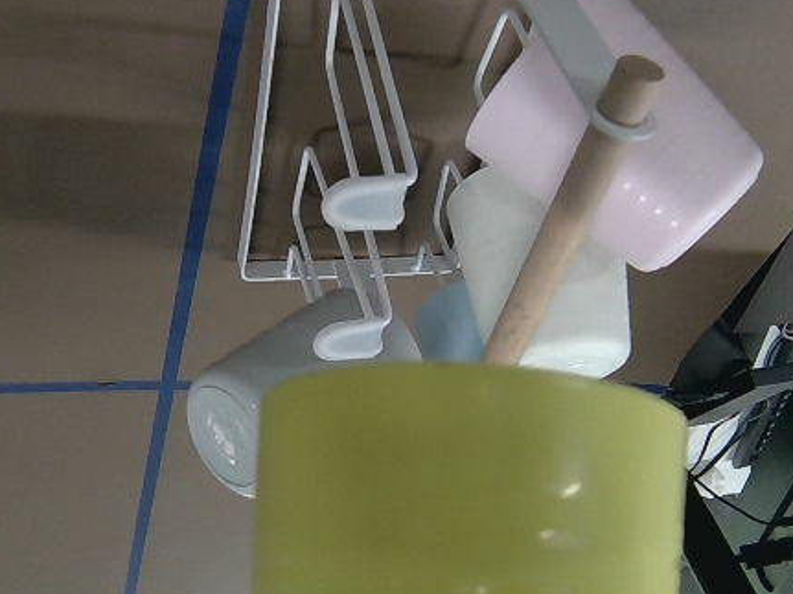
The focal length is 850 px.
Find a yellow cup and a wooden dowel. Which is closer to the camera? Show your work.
Yellow cup: pixel (470, 523), depth ≈ 10.1 cm
Wooden dowel: pixel (633, 83), depth ≈ 22.2 cm
Compare the depths: 10.1 < 22.2
Closer: yellow cup
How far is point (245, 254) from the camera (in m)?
0.465
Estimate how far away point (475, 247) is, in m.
0.356
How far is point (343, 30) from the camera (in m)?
0.382
